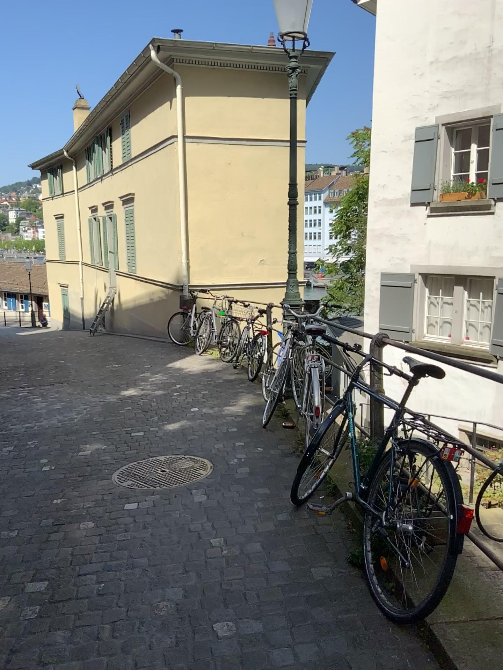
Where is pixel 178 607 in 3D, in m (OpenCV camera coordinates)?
(-0.31, 1.15, 2.35)

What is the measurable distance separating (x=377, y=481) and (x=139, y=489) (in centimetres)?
174

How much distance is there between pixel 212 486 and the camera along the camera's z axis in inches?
144

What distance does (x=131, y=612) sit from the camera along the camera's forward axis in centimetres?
233

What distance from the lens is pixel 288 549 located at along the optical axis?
2.78 m

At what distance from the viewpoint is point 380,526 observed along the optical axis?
248cm

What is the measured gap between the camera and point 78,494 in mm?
3635

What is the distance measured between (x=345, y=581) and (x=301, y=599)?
0.24 metres

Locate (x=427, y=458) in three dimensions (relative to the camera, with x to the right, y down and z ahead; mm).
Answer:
(707, 507, 2270)

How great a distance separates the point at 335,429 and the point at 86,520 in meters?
1.56

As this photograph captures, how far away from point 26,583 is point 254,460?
6.22ft

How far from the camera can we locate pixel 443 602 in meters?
2.22

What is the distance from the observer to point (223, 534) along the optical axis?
2975 millimetres

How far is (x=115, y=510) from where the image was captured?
335 centimetres

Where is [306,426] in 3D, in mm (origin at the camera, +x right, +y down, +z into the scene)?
(421, 731, 4371)

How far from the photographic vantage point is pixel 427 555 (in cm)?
254
